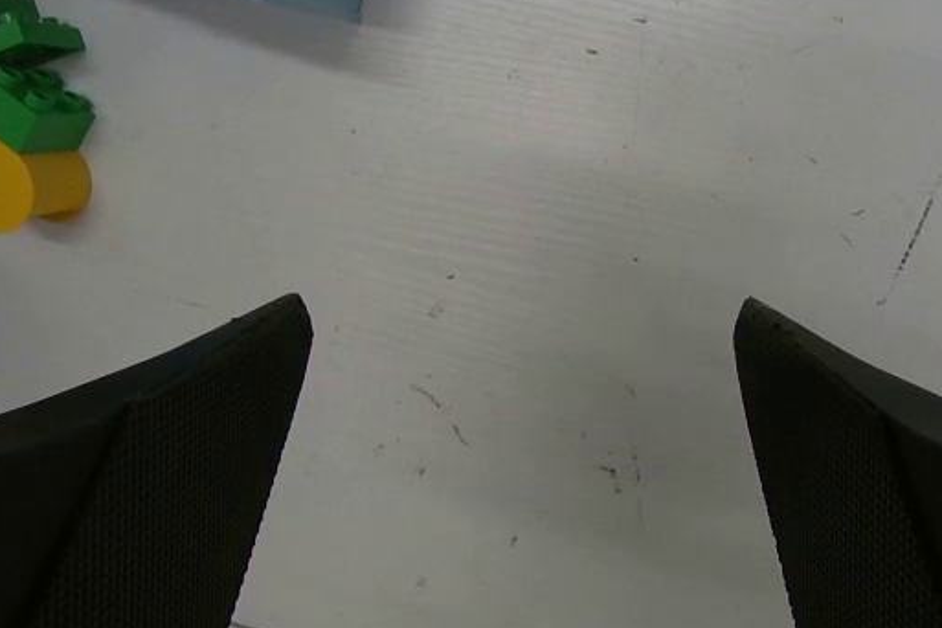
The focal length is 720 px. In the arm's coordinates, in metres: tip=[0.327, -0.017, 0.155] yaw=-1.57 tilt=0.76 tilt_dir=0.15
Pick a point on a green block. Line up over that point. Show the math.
Green block: pixel (21, 107)
Where the gripper would land: (584, 224)
Error right in the picture ≈ -0.225 m
Error up in the picture ≈ 0.046 m
Picture right, in the arm's axes = (cos(yaw), sin(yaw)) = (cos(-1.57), sin(-1.57)) = (0.001, -1.000)
Picture up, in the arm's axes = (-sin(yaw), cos(yaw)) = (1.000, 0.001)
Move = error right * picture right + error up * picture up = -0.225 * (0.001, -1.000) + 0.046 * (1.000, 0.001) = (0.046, 0.225) m
New position = tip + move = (0.327, -0.017) + (0.046, 0.225) = (0.373, 0.208) m
Length of the move = sqrt(0.046^2 + 0.225^2) = 0.230 m
Lined up before the move (within 0.02 m)? 0.230 >= 0.02, so no
